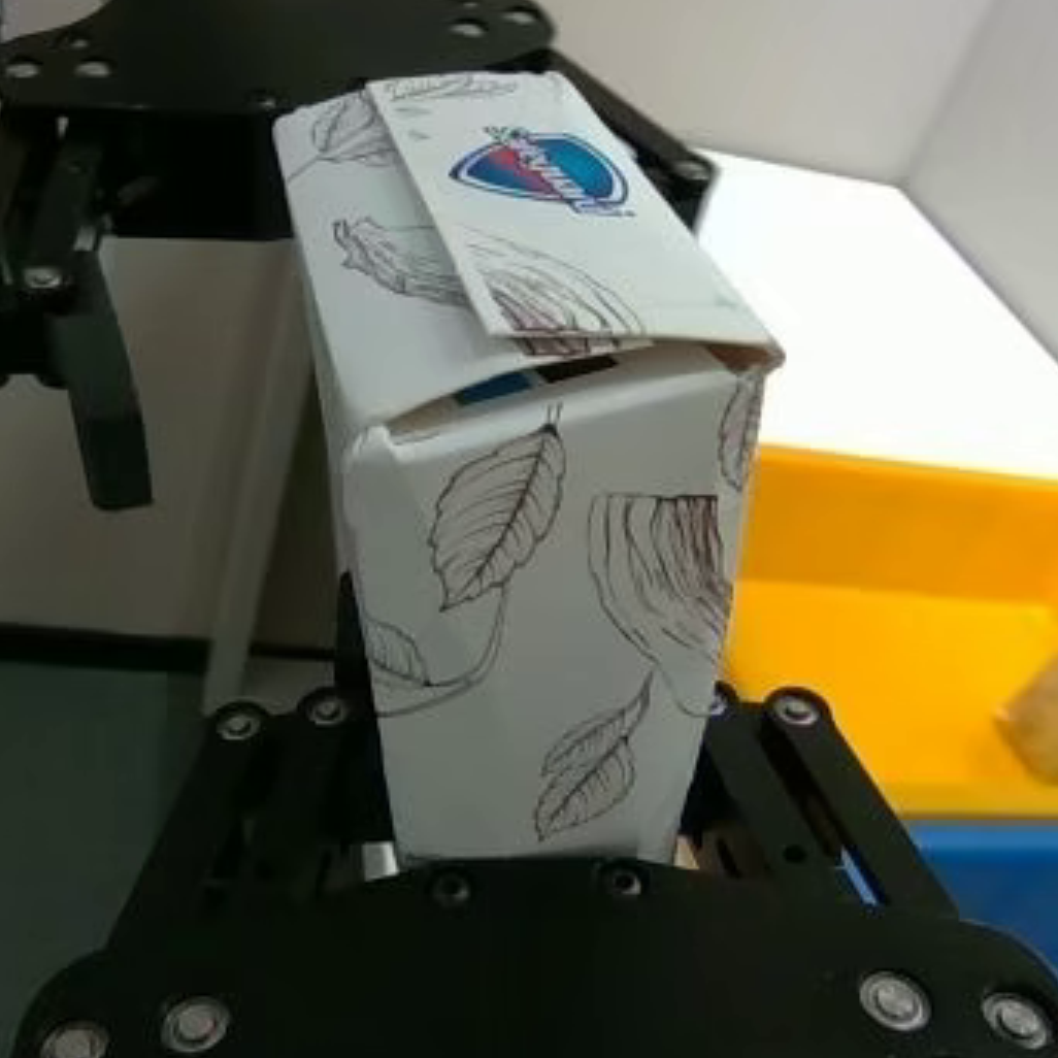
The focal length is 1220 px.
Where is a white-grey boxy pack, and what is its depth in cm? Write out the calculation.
Pixel: (542, 372)
Endpoints: (335, 499), (757, 433)
Size in pixels = √((757 - 335)² + (499 - 433)²) = 427 px
Physical size ≈ 3.6 cm
Distance from the camera = focal length × physical size / size in pixels = 1220 × 3.6 / 427 = 10.3 cm
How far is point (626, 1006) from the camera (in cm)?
10.5
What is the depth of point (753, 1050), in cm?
10.0
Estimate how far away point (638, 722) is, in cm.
11.9
